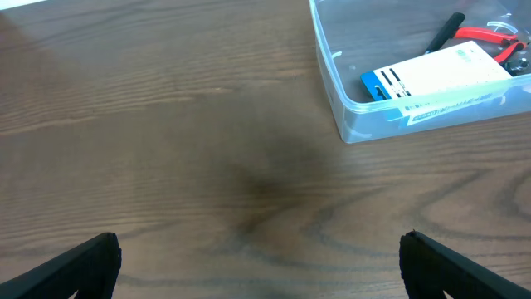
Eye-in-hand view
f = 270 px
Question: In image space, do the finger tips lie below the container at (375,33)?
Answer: Yes.

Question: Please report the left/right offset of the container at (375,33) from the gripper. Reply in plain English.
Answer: That's 166 mm to the right.

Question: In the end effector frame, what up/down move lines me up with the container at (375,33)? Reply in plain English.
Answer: Target offset 51 mm up.

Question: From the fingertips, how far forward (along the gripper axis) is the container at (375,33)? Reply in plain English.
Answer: Roughly 381 mm ahead of the tips.

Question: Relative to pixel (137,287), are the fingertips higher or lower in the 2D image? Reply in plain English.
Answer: The fingertips are higher in the 2D image.

